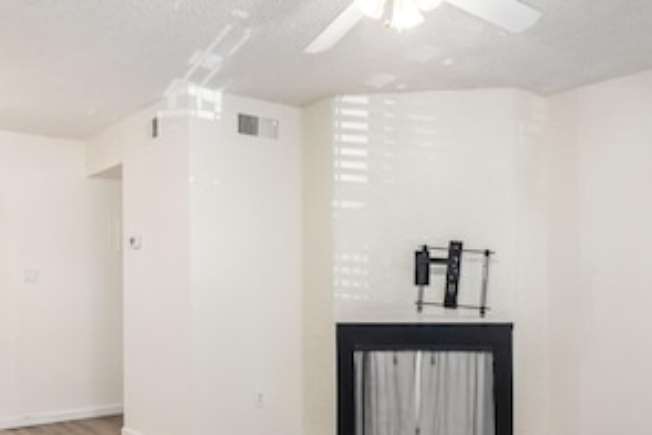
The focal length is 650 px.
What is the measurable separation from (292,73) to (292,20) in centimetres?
85

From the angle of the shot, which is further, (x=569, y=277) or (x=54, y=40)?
(x=569, y=277)

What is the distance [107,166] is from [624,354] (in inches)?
164

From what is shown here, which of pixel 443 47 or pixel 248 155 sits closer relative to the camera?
pixel 443 47

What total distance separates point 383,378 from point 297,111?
2.08 metres

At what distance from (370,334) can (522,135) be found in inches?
67.9

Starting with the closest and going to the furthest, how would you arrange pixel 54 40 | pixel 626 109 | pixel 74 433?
pixel 54 40
pixel 626 109
pixel 74 433

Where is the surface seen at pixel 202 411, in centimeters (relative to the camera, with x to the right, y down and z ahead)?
(-84, 132, 427)

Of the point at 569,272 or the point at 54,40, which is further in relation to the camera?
the point at 569,272

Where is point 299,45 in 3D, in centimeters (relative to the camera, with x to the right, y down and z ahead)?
(-15, -92, 364)

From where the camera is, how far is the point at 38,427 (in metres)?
5.33

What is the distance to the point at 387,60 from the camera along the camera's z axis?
3886mm

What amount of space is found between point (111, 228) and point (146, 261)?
1.46 meters

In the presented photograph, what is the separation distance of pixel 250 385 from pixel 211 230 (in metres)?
1.13

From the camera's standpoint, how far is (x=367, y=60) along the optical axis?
3.89m

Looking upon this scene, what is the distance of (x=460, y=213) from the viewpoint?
14.7 ft

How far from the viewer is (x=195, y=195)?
4.38 meters

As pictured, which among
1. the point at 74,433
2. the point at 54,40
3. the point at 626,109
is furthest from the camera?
the point at 74,433

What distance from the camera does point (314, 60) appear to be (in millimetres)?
3886

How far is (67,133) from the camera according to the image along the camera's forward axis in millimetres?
5628

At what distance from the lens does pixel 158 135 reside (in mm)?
4716

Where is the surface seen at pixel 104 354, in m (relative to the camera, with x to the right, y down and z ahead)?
(-2.04, 1.27, 5.89)

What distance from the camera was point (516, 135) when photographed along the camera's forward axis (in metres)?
4.50
